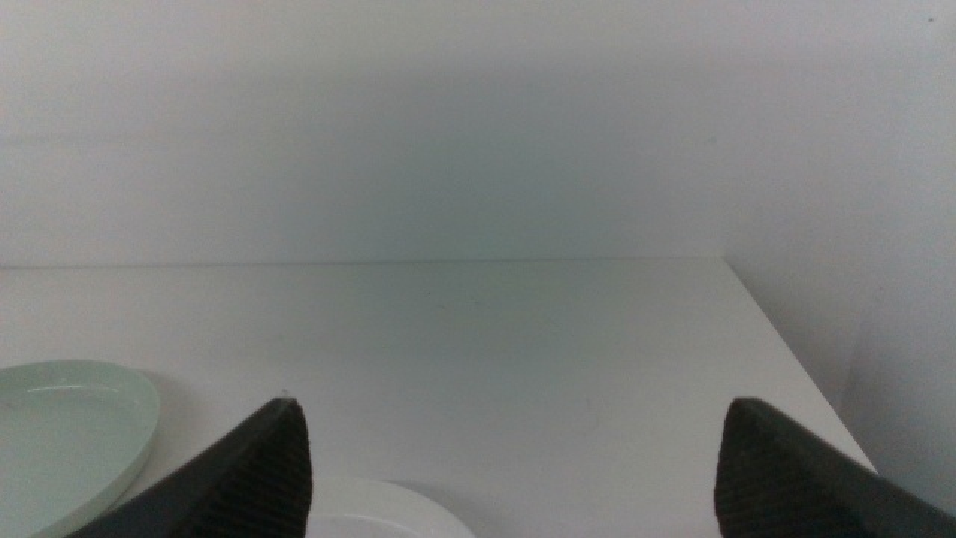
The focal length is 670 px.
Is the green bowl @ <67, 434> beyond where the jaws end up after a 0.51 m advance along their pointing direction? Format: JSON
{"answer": false}
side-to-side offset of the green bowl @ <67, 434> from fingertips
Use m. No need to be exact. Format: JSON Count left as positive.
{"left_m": 0.26}
